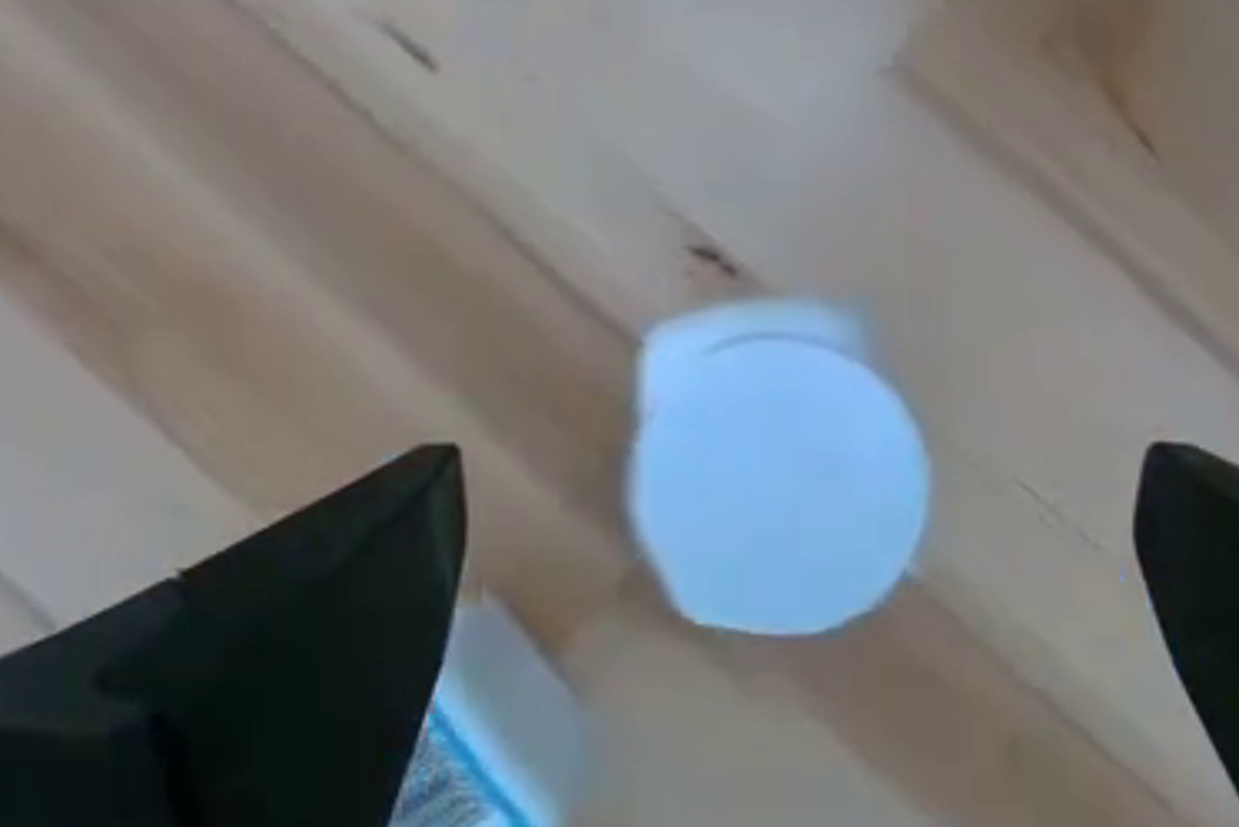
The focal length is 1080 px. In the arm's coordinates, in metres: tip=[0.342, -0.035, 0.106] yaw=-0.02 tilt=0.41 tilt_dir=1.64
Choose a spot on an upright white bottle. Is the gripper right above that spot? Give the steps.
Upright white bottle: pixel (775, 466)
Where the gripper would land: (787, 461)
Gap right in the image ≈ -0.002 m
Gap up in the image ≈ 0.000 m
Image right, in the arm's axes = (cos(yaw), sin(yaw)) = (cos(-0.02), sin(-0.02)) = (1.000, -0.020)
Image up, in the arm's axes = (-sin(yaw), cos(yaw)) = (0.020, 1.000)
Move = gap right * image right + gap up * image up = -0.002 * (1.000, -0.020) + 0.000 * (0.020, 1.000) = (-0.002, 0.000) m
Goal = tip + move = (0.342, -0.035) + (-0.002, 0.000) = (0.340, -0.035) m
Length of the move = sqrt((-0.002)^2 + 0.000^2) = 0.002 m
Lined up (within 0.02 m)? 0.002 < 0.02, so yes
